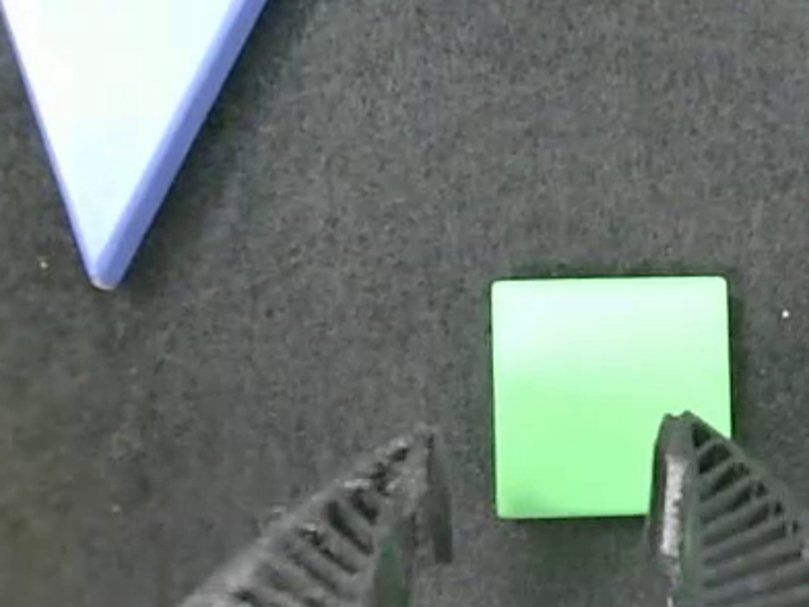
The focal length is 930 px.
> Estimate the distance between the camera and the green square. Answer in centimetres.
Depth: 14.0 cm.
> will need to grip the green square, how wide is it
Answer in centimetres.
It's about 3.6 cm across.
